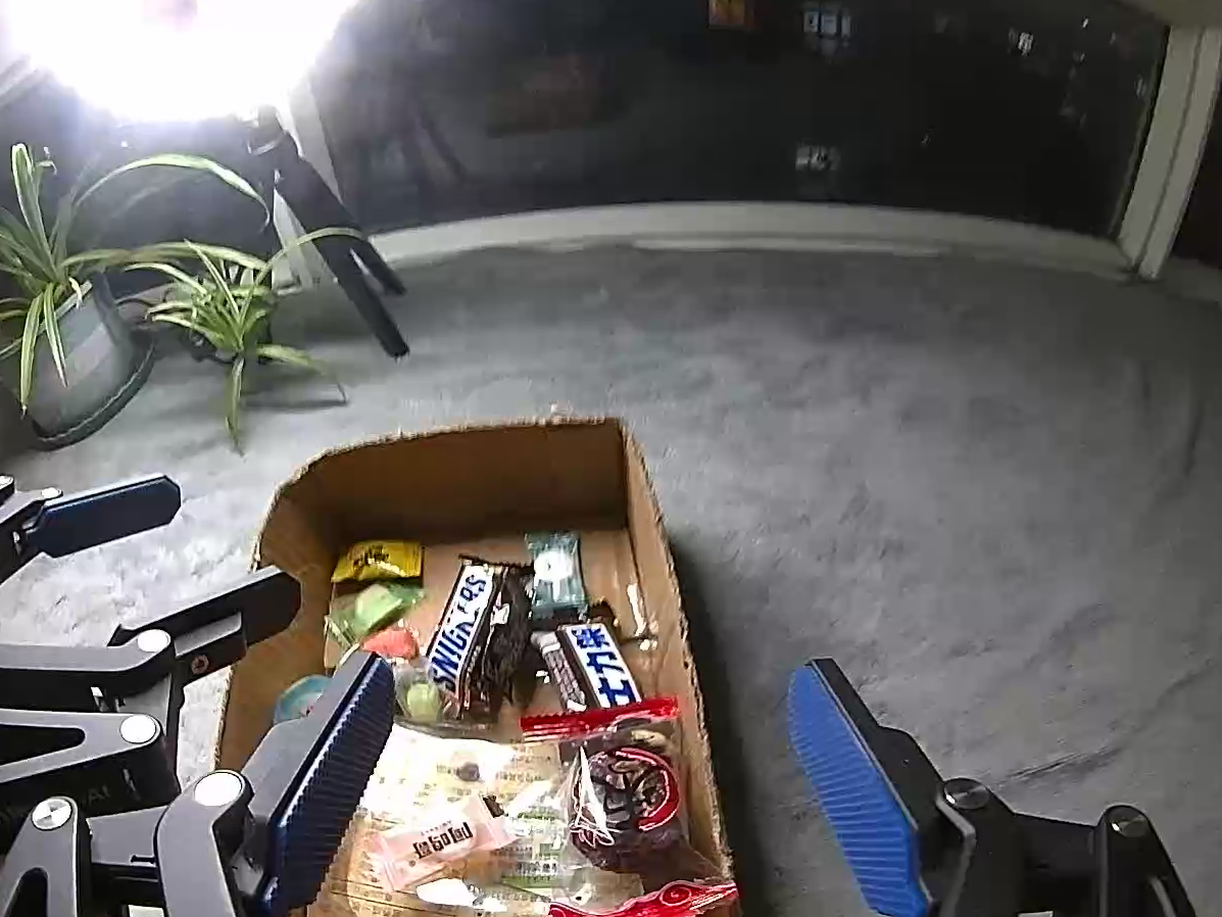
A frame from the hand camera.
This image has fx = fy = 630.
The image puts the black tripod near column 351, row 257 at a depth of 39.0 cm.
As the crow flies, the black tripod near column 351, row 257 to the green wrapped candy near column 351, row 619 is 25.2 cm.
